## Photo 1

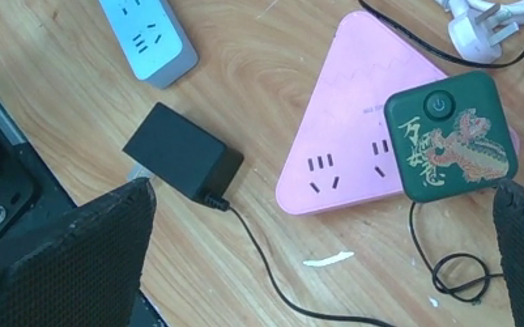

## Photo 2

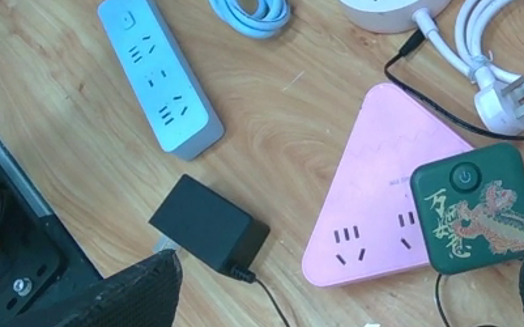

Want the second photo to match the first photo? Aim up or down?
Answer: down
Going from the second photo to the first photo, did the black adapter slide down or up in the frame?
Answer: up
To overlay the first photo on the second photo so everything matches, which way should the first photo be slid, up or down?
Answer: down
